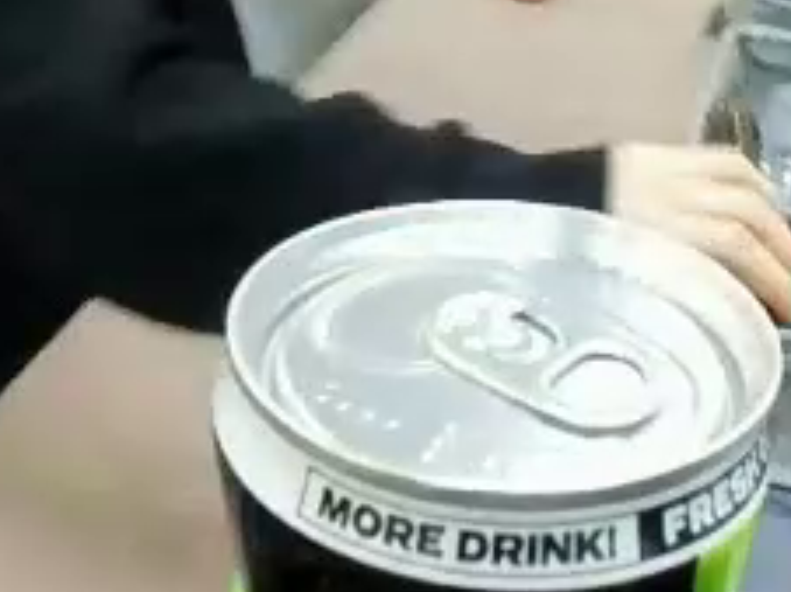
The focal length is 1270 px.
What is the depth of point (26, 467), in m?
0.639
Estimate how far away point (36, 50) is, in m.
0.529
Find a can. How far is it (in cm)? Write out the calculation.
Location: (491, 411)
Opposite edges: (229, 500), (761, 500)
Size in pixels = 761 − 229 = 532 px
True size ≈ 5.0 cm
Distance = focal length × true size ÷ size in pixels = 1270 × 5.0 ÷ 532 = 11.9 cm
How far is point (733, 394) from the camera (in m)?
0.116
